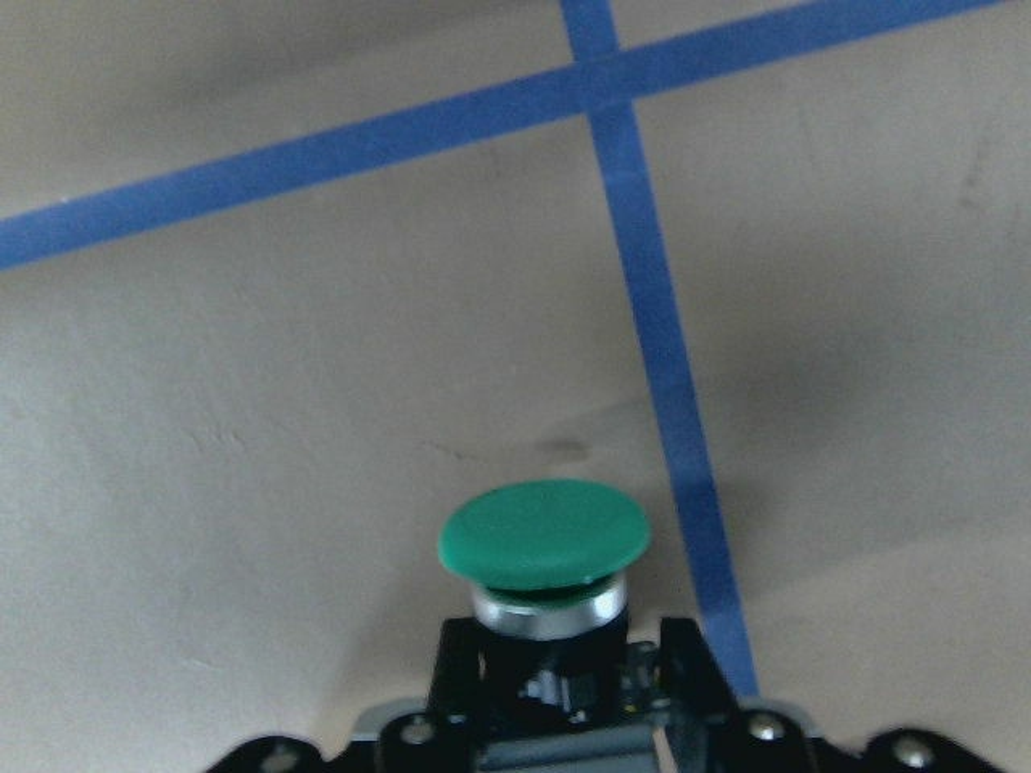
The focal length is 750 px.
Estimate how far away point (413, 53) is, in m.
0.157
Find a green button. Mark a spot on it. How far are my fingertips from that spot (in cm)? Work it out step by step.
Where the fingertips would meet: at (577, 657), depth ≈ 16.0 cm
Green button: at (538, 535), depth ≈ 15.1 cm
Forward = object depth − fingertip depth = 15.1 − 16.0 = -0.9 cm
Right of the fingertips ≈ -0.8 cm
Down from the fingertips ≈ -2.8 cm
Total distance = √(forward² + right² + down²) = √((-0.9)² + (-0.8)² + (-2.8)²) = 3.0 cm
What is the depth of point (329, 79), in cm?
15.8
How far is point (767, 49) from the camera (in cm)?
15.8
